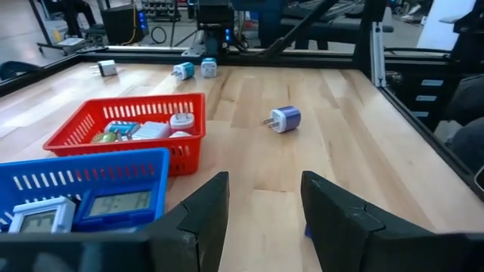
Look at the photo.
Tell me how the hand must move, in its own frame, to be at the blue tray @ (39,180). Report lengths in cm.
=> Left by 19.2 cm, down by 5.3 cm, forward by 9.2 cm
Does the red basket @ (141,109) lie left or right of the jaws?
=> Left
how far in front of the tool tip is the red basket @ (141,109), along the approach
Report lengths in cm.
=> 22.7 cm
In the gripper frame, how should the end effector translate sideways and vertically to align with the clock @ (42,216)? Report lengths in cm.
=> Left by 15.6 cm, down by 5.8 cm
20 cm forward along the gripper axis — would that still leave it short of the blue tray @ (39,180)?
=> No
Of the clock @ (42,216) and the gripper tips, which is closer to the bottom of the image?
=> The clock @ (42,216)
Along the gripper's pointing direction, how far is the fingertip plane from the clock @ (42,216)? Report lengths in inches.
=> 1.9 in
